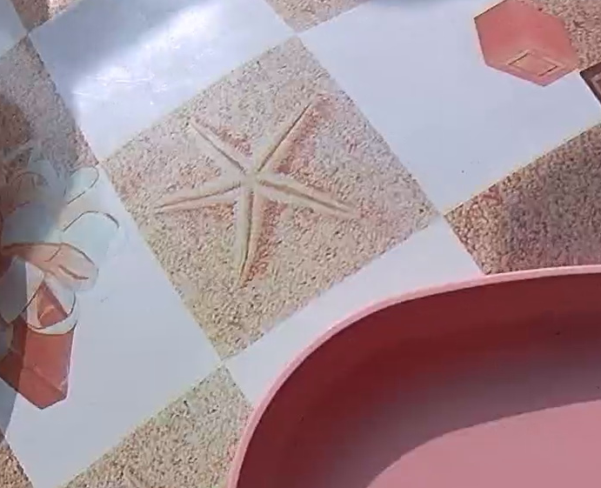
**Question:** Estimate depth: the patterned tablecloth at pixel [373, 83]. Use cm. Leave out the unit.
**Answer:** 13.9

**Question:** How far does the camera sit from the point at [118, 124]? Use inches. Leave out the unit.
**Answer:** 5.6

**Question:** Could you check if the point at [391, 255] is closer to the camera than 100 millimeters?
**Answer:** no

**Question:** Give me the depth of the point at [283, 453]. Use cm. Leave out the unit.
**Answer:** 10.5

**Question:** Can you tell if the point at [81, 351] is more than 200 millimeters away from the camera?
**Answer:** no

